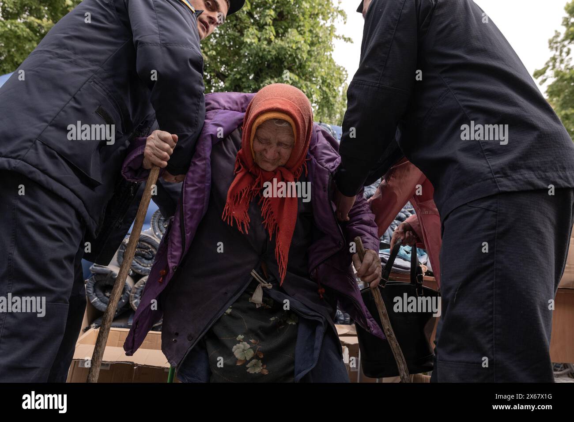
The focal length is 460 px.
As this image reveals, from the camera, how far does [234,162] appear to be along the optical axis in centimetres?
221

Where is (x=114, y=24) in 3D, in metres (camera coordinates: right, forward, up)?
(-0.76, 2.04, 0.83)

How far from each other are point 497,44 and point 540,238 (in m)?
0.70

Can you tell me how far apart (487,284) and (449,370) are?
29 centimetres

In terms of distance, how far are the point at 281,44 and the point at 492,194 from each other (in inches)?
320

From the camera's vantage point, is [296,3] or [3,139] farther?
[296,3]

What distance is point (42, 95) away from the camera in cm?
178

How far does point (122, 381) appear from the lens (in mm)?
3039

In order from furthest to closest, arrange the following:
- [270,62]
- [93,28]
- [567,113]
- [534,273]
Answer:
[567,113] → [270,62] → [93,28] → [534,273]

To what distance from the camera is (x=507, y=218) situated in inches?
54.1

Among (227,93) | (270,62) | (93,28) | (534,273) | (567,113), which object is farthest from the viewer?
(567,113)

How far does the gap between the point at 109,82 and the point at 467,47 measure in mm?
1413

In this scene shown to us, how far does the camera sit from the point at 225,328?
2.06m

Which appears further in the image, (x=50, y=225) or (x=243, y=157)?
(x=243, y=157)

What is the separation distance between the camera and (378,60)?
169 cm

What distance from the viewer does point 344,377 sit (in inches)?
80.8

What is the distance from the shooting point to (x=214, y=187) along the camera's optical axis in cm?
218

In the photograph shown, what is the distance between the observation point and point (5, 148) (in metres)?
1.64

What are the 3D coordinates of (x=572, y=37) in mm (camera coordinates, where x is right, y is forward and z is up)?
(7732, 12469, 4687)

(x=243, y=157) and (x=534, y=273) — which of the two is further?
(x=243, y=157)

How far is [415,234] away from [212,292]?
119 centimetres

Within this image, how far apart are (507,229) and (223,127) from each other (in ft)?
4.44

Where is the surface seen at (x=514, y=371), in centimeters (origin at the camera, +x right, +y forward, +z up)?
(65, 133, -46)
